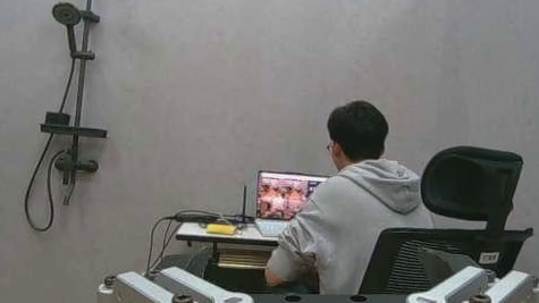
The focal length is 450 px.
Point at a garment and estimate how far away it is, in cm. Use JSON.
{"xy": [372, 196], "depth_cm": 123.7}
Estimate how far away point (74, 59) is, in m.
2.06
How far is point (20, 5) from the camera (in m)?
2.08
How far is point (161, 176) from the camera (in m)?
2.17
